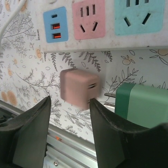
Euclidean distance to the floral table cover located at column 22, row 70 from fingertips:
16.3 centimetres
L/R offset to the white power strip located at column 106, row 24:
right by 3.1 centimetres
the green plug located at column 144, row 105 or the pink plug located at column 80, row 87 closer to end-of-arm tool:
the pink plug
